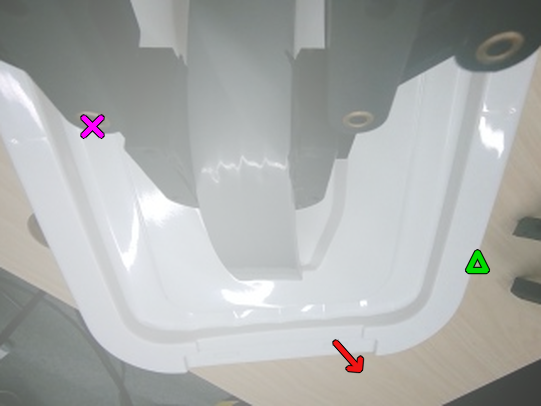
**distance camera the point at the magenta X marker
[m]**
0.074m

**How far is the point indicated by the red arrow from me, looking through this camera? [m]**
0.482m

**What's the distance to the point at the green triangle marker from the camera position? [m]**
0.386m

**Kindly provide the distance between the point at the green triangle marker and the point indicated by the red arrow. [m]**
0.213m

